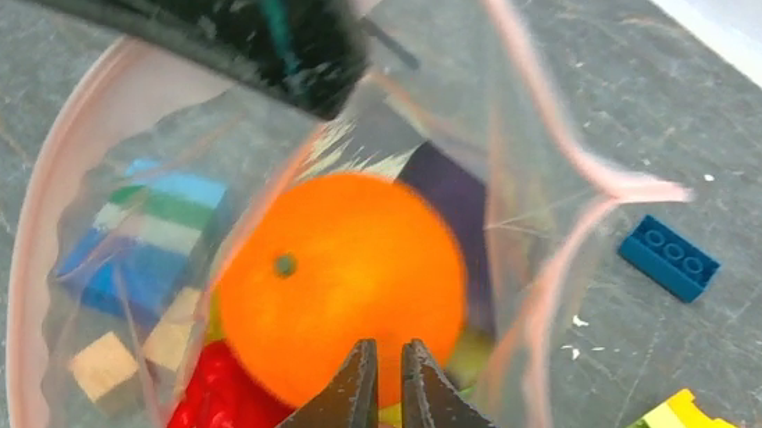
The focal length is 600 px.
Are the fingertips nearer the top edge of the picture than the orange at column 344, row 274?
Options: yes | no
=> no
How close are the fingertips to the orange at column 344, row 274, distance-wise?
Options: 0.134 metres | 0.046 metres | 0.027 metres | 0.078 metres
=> 0.027 metres
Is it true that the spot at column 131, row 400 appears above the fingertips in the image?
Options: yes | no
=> no
